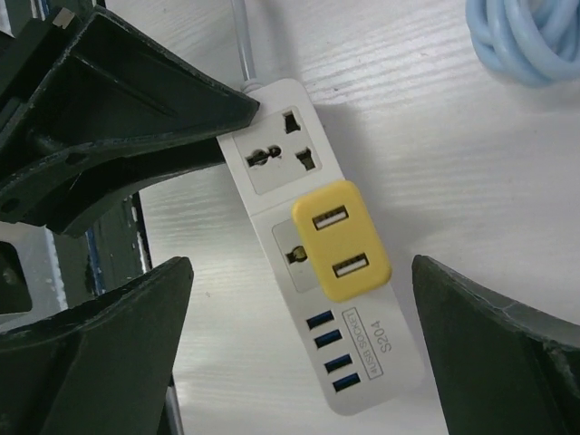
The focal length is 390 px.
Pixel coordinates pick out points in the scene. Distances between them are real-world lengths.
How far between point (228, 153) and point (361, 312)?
3.72 inches

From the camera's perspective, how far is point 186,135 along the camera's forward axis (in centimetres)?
17.9

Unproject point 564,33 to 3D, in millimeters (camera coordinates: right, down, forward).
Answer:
(103, -69, 143)

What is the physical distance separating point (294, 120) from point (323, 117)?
0.038 m

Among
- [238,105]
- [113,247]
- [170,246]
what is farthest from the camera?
[113,247]

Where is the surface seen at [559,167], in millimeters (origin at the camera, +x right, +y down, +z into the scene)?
(117, -22, 164)

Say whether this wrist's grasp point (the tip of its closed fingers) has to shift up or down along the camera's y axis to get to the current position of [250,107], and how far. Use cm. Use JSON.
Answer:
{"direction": "up", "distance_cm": 6.8}

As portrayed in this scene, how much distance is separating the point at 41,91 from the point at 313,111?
11.5 centimetres

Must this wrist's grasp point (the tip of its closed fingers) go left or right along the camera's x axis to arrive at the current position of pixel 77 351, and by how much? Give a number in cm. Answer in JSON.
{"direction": "left", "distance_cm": 4.4}

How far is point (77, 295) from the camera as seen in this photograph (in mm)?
352

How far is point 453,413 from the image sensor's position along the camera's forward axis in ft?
0.348

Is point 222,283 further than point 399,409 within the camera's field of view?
Yes

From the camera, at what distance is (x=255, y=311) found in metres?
0.257

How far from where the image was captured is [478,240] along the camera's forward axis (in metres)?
0.184

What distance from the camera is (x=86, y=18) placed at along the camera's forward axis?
6.78 inches

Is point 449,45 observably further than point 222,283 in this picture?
No

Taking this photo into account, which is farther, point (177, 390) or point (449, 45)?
point (177, 390)

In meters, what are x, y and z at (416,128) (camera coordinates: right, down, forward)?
(0.063, -0.045, 0.194)

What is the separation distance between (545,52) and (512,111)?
0.130 feet

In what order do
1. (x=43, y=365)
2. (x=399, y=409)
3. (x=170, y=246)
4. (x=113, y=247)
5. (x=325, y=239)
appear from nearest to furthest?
1. (x=43, y=365)
2. (x=325, y=239)
3. (x=399, y=409)
4. (x=170, y=246)
5. (x=113, y=247)

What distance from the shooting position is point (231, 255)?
263 mm

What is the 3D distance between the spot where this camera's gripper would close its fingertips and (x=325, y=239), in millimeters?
15

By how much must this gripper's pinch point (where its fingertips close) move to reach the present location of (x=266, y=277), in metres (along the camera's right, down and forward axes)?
(-0.018, 0.021, 0.101)

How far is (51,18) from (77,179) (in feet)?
0.263

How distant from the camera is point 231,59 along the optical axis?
0.246 m

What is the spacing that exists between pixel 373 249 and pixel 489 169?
7.3 centimetres

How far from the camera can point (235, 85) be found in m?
0.247
